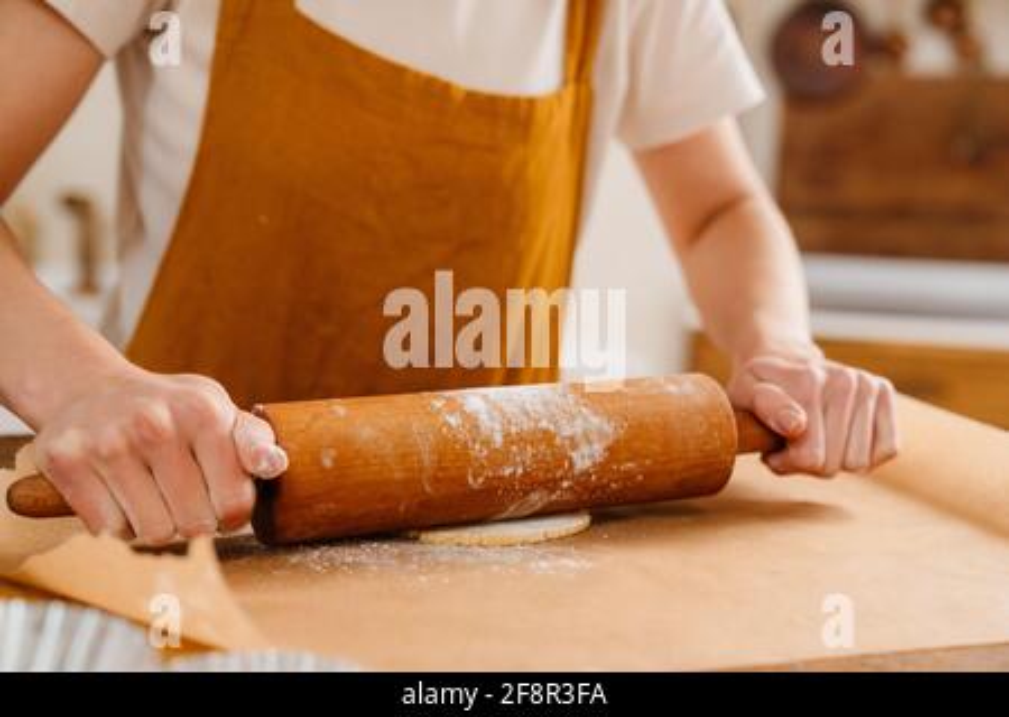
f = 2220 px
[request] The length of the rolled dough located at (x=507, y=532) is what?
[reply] Around 9.5 cm.
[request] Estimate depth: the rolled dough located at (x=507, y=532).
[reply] Around 115.4 cm.
